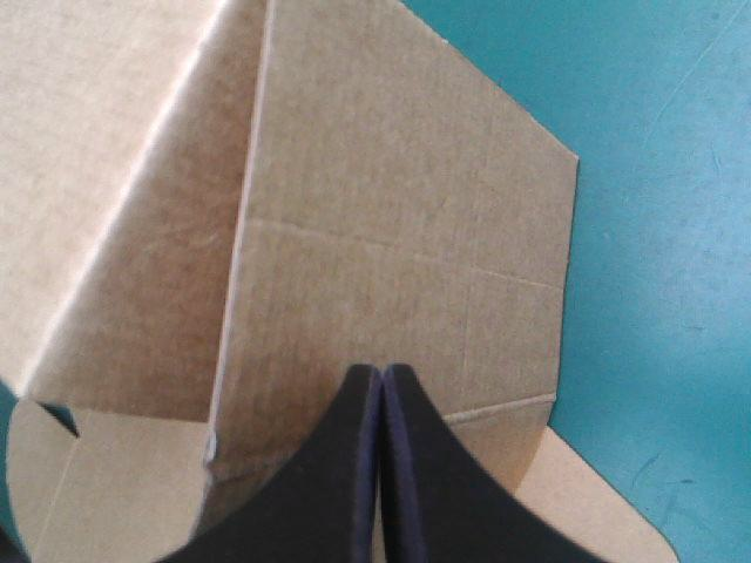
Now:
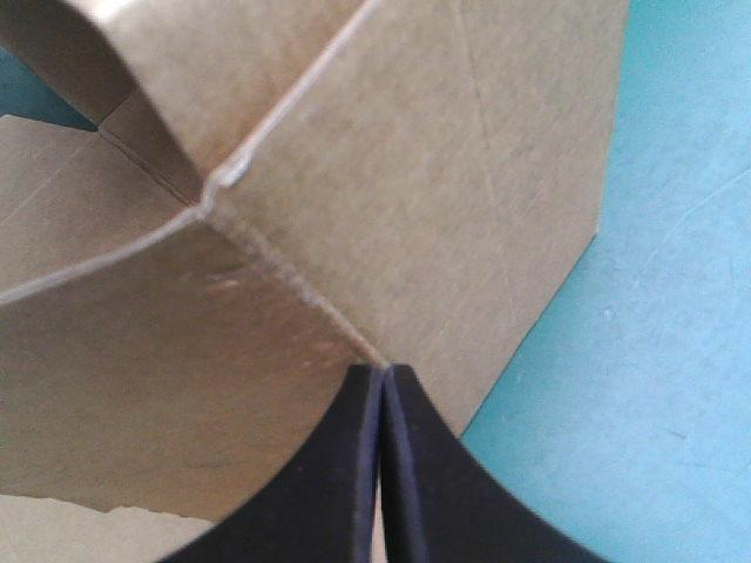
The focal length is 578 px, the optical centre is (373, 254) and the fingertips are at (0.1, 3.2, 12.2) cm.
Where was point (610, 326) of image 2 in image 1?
[612, 246]
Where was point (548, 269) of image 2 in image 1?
[544, 229]
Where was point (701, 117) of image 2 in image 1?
[652, 4]
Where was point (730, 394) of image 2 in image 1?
[736, 278]
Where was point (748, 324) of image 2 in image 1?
[739, 206]
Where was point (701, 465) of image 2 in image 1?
[721, 349]
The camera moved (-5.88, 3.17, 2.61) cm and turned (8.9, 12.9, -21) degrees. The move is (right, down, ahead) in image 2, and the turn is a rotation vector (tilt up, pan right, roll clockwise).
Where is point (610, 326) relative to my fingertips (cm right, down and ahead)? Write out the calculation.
Same point in image 1: (612, 246)
Lens distortion: small
With the camera's turn undone = (612, 246) rotated by (-8.9, -12.9, 21) degrees = (448, 392)
Disparity in x = 448 - 610 = -162 px
Pixels from centre = 448 - 373 = 75 px
Depth = (focal length × move right - pixels from centre × move ahead) / disparity = (578 × (-5.88) - 75 × 2.61) / (-162) = (-3398.64 - 195.75) / (-162) = -3594.39 / (-162) = 22.2 cm
Right of the camera = (x - centre x) × depth / focal length = (610 - 373) × 22.2 / 578 = 9.1 cm
Down from the camera = (y - centre y) × depth / focal length = (326 - 254) × 22.2 / 578 = 2.8 cm
Offset = (right, down, depth) - fingertips = (9.1, 2.8, 22.2) - (0.1, 3.2, 12.2) = (9.0, -0.4, 10.0) cm
Between the fingers? no
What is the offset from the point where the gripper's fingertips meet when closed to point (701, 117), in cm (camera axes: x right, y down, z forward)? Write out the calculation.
Same point in image 1: (652, 4)
Lens distortion: small
With the camera's turn undone = (652, 4) rotated by (-8.9, -12.9, 21) degrees = (545, 198)
Disparity in x = 545 - 701 = -156 px
Pixels from centre = 545 - 373 = 172 px
Depth = (focal length × move right - pixels from centre × move ahead) / disparity = (578 × (-5.88) - 172 × 2.61) / (-156) = (-3398.64 - 448.92) / (-156) = -3847.56 / (-156) = 24.7 cm
Right of the camera ≈ 13.8 cm
Down from the camera ≈ -5.8 cm
Offset = (right, down, depth) - fingertips = (13.8, -5.8, 24.7) - (0.1, 3.2, 12.2) = (13.7, -9.0, 12.5) cm
Between the fingers? no
